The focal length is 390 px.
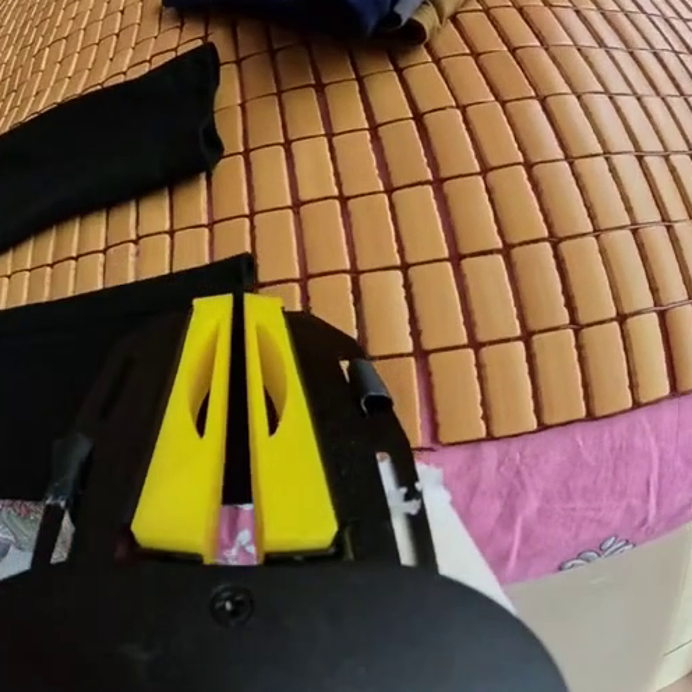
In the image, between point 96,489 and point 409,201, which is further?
point 409,201

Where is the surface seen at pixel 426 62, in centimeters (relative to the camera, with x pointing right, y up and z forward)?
(5.7, 16.1, 19.4)

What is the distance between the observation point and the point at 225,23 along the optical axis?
0.710 ft

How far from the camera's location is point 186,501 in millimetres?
62

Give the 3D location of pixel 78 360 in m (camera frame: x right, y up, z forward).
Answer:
(-0.151, -0.012, 0.189)

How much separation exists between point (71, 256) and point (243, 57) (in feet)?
0.582

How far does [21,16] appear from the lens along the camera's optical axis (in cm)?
28.3

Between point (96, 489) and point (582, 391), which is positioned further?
point (582, 391)

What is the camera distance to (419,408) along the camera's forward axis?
17.2 cm

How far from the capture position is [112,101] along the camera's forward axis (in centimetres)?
20.1

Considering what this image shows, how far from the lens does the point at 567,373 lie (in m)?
0.165

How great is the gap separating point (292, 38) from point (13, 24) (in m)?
0.487

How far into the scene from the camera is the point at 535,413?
165mm

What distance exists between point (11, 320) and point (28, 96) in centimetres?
24.6

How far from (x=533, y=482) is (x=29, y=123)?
1.327 ft

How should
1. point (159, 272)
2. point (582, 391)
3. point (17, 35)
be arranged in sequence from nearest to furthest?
point (582, 391) < point (159, 272) < point (17, 35)

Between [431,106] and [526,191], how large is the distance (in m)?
0.068

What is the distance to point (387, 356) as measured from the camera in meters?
0.177

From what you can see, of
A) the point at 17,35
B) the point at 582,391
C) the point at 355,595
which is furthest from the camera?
the point at 17,35

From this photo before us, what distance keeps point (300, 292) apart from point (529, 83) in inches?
6.93

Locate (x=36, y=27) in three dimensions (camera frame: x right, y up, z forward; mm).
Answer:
(-355, 394, 270)

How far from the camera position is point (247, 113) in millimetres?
202

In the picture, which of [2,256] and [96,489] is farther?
[2,256]
